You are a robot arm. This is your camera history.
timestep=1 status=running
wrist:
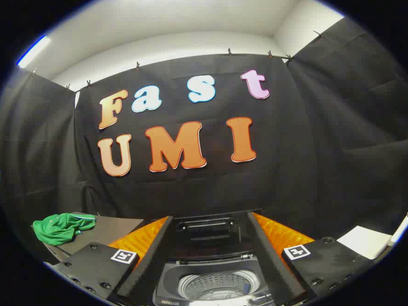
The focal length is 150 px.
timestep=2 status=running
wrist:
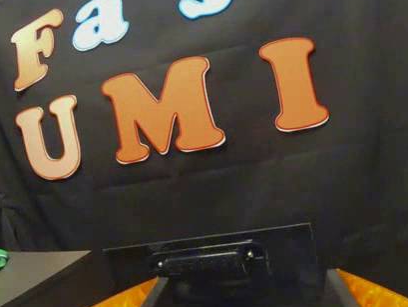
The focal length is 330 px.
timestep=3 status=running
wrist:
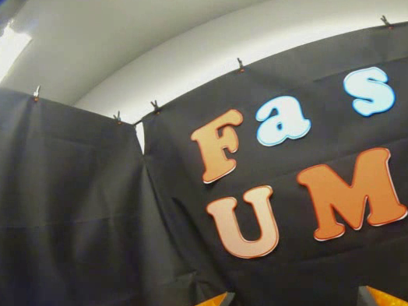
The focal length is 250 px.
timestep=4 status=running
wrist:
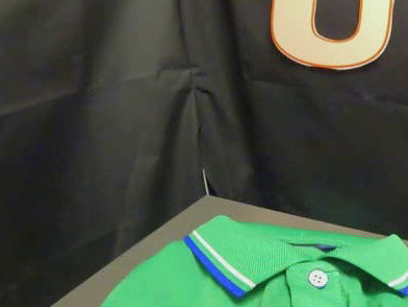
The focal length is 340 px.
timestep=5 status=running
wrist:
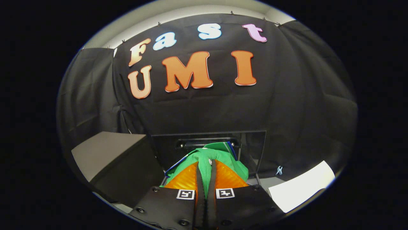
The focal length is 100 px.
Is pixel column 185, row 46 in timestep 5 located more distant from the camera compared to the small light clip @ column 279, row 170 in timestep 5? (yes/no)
no

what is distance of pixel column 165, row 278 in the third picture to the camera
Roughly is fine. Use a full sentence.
The estimated depth of pixel column 165, row 278 in the third picture from the camera is 42in.

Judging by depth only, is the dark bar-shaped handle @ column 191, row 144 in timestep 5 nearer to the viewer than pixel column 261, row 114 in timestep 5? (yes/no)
yes

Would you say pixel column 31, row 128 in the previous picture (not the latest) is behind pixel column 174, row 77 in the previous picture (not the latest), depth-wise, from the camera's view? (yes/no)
no

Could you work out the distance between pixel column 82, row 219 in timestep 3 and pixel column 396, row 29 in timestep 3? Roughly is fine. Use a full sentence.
The distance separating pixel column 82, row 219 in timestep 3 and pixel column 396, row 29 in timestep 3 is roughly 69in.

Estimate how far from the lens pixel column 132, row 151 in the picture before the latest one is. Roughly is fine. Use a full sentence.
Measured from the camera, pixel column 132, row 151 in the picture before the latest one is 35in away.

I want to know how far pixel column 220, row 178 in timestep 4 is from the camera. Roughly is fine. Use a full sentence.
Pixel column 220, row 178 in timestep 4 has a depth from the camera of 40in.

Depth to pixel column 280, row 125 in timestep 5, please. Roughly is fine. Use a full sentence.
The distance between the camera and pixel column 280, row 125 in timestep 5 comes out to 29in.

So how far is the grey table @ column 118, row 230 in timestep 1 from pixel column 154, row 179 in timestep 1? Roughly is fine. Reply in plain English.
Straight-line distance, the grey table @ column 118, row 230 in timestep 1 to pixel column 154, row 179 in timestep 1: 24in.

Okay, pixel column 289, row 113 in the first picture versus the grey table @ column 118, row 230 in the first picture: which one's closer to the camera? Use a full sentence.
In the depth comparison of pixel column 289, row 113 in the first picture and the grey table @ column 118, row 230 in the first picture, the closer one is the grey table @ column 118, row 230 in the first picture.

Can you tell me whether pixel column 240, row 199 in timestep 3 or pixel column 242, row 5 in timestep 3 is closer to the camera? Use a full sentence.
For pixel column 240, row 199 in timestep 3 versus pixel column 242, row 5 in timestep 3, closer to the camera is pixel column 240, row 199 in timestep 3.

